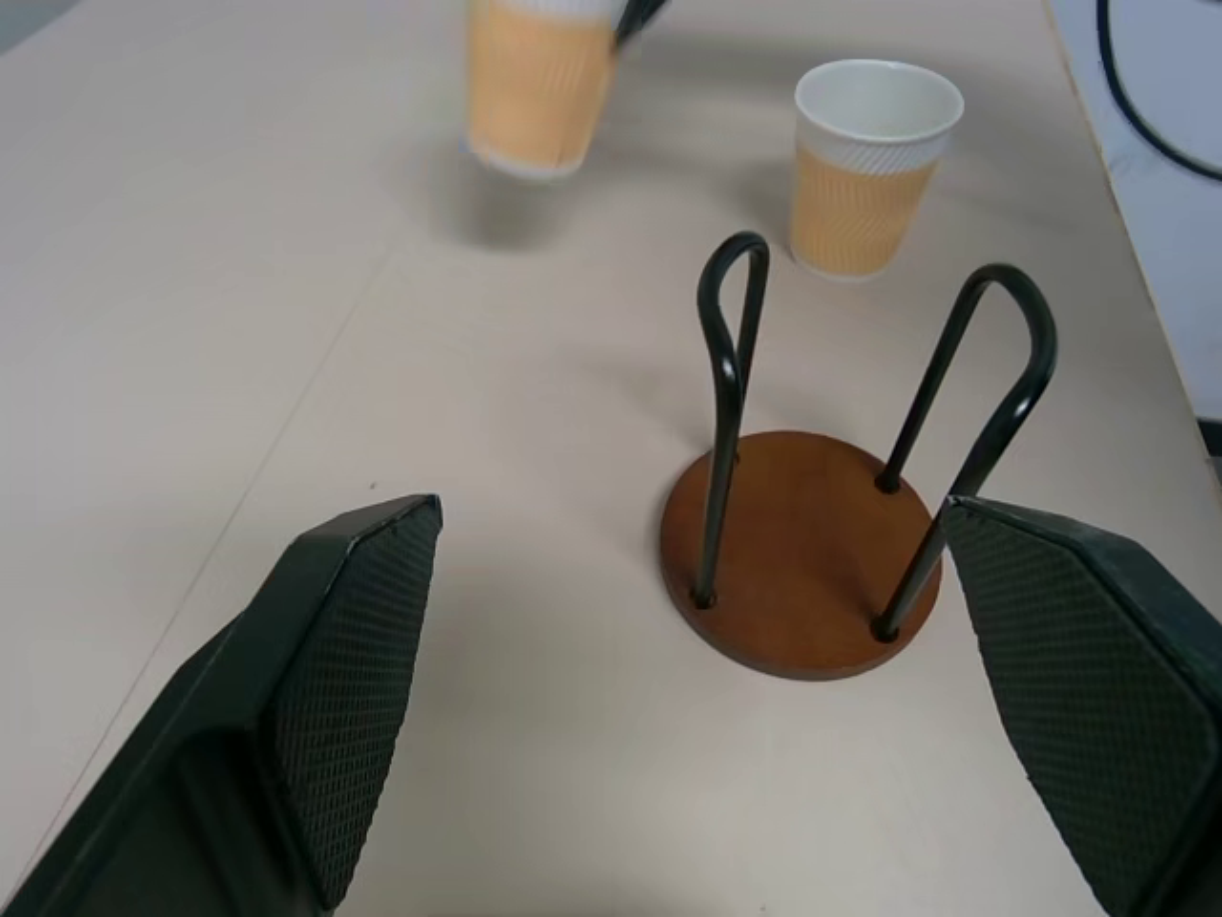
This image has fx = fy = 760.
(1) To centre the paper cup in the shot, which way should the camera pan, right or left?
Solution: Right
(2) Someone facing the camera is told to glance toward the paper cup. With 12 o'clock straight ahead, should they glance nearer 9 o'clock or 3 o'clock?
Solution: 9 o'clock
